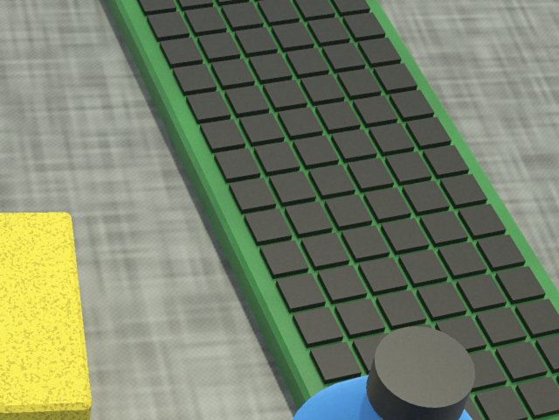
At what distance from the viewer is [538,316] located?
0.72 meters

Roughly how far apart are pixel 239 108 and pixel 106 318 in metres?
0.13

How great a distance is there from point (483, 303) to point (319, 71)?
0.495 ft

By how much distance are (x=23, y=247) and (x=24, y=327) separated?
4.2 cm

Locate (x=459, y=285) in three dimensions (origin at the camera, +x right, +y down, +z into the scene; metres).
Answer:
(0.076, 0.032, 0.723)

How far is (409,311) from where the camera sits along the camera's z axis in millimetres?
708

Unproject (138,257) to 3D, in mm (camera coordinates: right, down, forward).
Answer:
(-60, 20, 728)

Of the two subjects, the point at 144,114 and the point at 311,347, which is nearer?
the point at 311,347

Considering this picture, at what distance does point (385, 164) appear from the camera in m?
0.77

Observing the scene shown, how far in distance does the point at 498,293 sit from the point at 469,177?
69 mm

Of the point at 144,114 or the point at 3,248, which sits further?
the point at 144,114

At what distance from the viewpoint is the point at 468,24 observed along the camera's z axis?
872mm

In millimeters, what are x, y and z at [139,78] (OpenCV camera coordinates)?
(-66, -62, 806)

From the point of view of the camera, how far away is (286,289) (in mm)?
706

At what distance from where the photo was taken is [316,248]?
724 mm

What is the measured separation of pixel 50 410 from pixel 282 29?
26.0cm

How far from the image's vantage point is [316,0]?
839 mm

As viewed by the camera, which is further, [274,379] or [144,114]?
[144,114]

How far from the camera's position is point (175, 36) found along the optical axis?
0.81 m

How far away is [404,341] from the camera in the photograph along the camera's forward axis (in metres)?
0.50

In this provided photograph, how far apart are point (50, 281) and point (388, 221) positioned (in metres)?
0.16
